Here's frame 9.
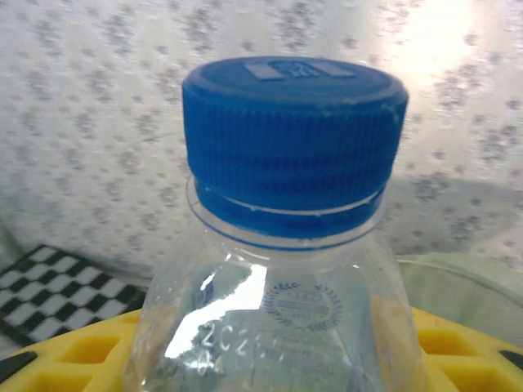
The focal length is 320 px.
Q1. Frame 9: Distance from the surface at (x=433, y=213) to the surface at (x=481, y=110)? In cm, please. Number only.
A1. 14.7

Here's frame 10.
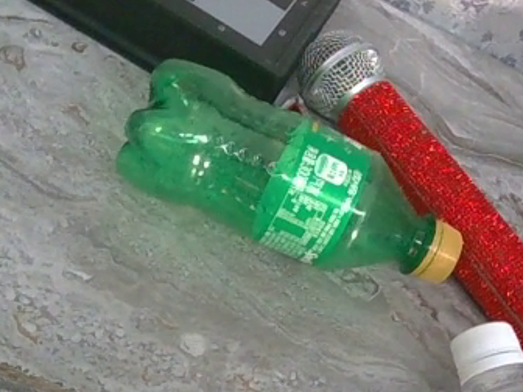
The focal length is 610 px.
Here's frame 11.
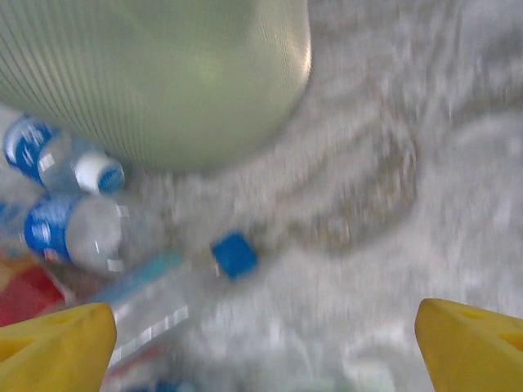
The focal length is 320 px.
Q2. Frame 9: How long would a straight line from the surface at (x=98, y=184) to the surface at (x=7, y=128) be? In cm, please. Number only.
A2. 18.4

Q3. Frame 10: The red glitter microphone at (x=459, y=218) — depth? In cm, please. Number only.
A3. 31.0

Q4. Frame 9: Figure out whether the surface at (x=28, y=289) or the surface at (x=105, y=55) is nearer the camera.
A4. surface at (x=105, y=55)

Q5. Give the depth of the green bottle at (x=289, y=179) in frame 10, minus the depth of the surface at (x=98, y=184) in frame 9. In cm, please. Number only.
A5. -33.4

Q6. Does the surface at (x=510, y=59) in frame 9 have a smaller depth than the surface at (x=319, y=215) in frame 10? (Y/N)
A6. N.

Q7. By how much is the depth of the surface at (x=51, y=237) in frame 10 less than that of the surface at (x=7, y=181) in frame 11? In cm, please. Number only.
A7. 7.0

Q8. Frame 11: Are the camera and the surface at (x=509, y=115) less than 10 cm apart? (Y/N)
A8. N.

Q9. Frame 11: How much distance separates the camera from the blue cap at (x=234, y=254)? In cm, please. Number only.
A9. 21.6

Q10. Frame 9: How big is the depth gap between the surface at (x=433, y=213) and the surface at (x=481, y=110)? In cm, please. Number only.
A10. 8.9

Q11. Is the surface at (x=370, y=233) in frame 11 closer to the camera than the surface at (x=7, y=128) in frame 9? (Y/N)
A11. Y.

